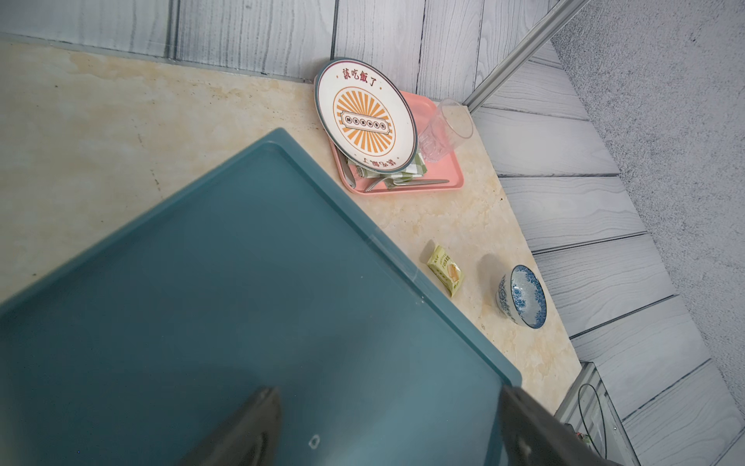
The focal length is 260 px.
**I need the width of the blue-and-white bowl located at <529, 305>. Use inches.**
4.8in

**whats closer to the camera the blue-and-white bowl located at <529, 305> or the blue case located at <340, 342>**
The blue case

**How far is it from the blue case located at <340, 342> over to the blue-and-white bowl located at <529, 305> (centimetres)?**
53.9cm

